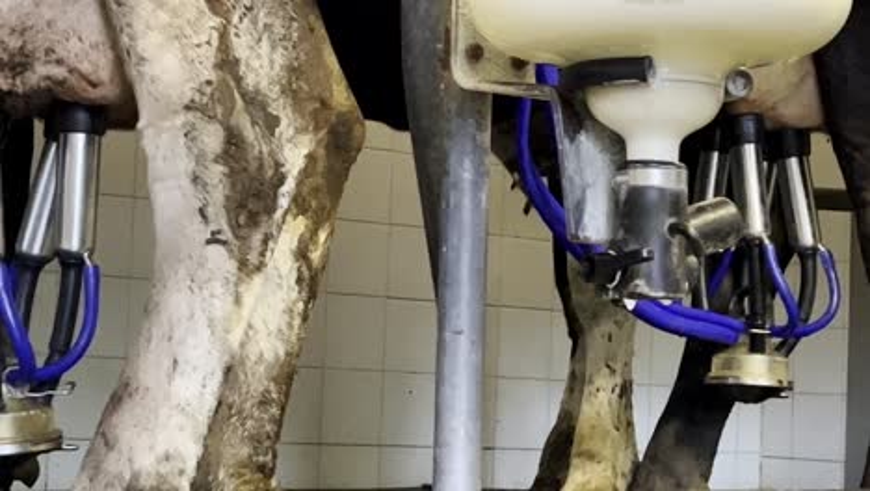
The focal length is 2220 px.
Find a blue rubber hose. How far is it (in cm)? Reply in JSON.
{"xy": [82, 333], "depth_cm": 250.8}
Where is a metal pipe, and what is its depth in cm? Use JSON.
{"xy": [77, 190], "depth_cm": 257.6}
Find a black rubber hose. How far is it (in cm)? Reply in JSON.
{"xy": [65, 313], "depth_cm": 260.4}
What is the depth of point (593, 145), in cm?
213.3
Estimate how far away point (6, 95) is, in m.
2.508
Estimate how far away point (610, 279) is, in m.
2.091
